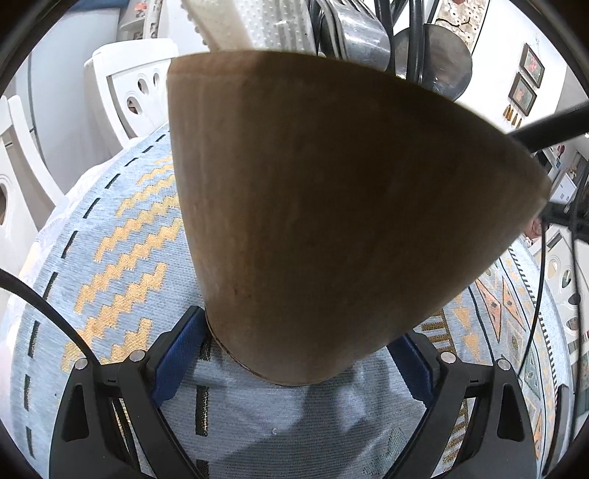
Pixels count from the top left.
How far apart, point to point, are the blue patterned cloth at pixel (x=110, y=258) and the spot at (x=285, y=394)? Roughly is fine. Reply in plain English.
About 5 inches, straight-line.
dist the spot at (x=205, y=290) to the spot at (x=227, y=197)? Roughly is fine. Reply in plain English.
About 2 inches apart.
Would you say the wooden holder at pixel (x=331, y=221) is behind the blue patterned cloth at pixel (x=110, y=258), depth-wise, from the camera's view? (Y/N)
N.
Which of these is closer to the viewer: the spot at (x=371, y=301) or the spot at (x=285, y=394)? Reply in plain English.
the spot at (x=371, y=301)
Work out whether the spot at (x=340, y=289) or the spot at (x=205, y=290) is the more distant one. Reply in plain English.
The spot at (x=205, y=290) is the farther one.
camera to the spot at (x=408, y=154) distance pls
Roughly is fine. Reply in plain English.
That's 1 inch.
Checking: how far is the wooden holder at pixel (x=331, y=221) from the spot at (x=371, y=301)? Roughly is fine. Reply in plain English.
1 inch or so.
